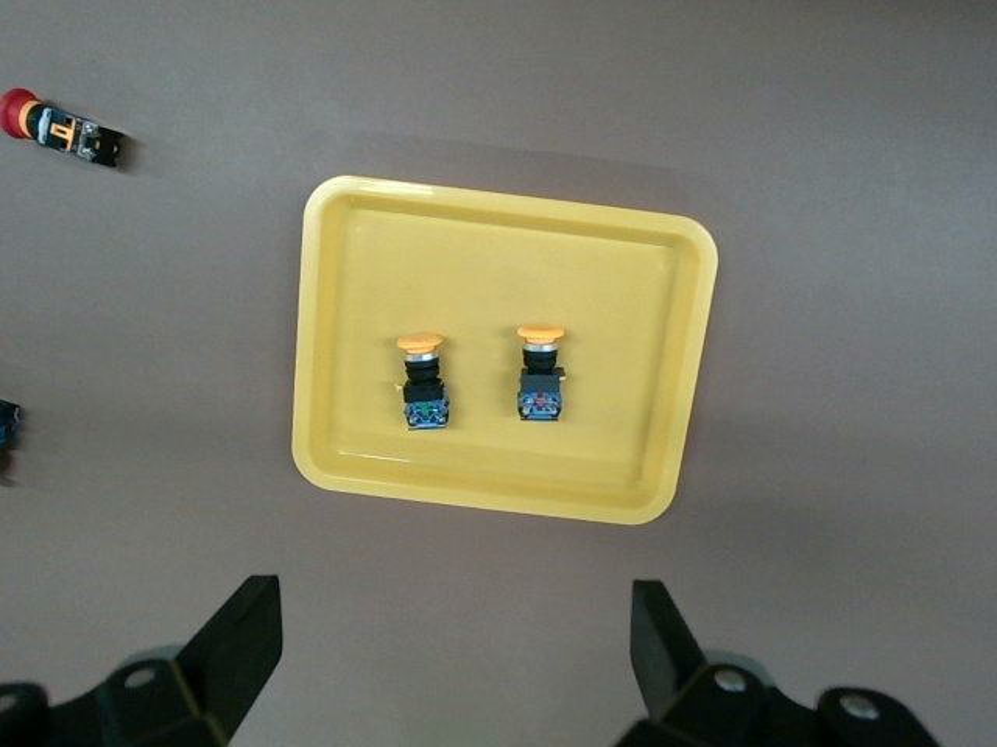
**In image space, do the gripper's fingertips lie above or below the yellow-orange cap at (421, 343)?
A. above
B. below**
B. below

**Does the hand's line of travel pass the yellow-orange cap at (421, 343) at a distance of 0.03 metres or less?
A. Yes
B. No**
B. No

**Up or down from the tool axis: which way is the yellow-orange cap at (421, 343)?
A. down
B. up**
B. up

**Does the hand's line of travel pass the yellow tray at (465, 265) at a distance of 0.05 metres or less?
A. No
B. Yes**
A. No

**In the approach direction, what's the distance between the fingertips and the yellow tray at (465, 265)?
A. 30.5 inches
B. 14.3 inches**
B. 14.3 inches

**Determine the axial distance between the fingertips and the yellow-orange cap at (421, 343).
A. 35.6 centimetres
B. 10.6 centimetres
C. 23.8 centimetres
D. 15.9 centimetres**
A. 35.6 centimetres

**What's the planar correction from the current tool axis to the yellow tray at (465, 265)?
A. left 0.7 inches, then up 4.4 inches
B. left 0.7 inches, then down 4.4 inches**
A. left 0.7 inches, then up 4.4 inches

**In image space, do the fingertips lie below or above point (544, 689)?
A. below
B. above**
B. above

